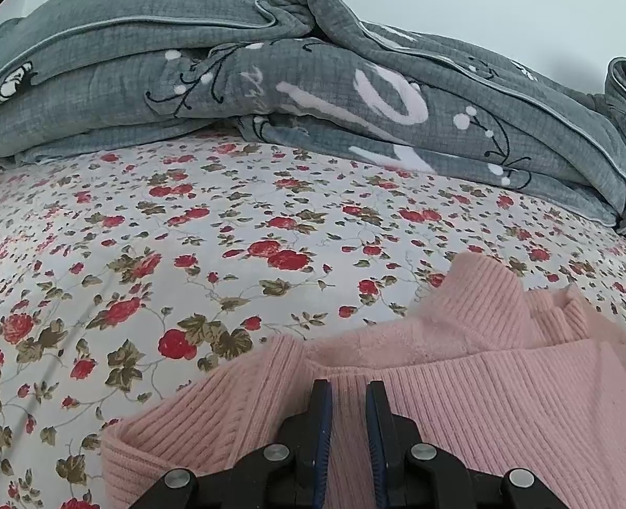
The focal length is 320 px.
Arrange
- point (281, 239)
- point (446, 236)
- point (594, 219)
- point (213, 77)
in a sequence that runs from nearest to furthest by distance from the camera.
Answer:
point (281, 239) < point (446, 236) < point (213, 77) < point (594, 219)

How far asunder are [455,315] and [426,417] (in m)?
0.059

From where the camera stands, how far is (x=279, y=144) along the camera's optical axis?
368mm

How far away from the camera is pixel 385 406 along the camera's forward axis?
89 mm

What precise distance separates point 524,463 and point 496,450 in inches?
0.51

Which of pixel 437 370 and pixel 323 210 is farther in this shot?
pixel 323 210

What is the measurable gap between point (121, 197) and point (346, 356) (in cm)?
25.2

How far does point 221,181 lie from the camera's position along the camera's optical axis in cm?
29.4

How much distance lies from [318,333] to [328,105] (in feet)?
0.907

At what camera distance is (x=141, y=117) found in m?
0.344

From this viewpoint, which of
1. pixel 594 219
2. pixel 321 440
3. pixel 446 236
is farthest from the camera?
pixel 594 219

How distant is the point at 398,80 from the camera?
1.086ft

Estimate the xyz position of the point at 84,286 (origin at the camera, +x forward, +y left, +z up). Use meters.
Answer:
(0.160, 0.141, -0.012)

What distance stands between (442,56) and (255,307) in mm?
403

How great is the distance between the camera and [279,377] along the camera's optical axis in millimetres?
107

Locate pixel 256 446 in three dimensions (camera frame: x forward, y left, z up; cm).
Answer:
(8.8, 1.9, -5.9)

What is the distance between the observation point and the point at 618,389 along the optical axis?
0.334 ft

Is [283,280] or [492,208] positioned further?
[492,208]

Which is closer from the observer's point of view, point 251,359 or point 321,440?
point 321,440

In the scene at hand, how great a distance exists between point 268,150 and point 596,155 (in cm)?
46.2

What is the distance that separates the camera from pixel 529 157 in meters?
0.353

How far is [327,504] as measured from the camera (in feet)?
0.253

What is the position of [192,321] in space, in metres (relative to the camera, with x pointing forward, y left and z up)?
(0.148, 0.060, -0.031)
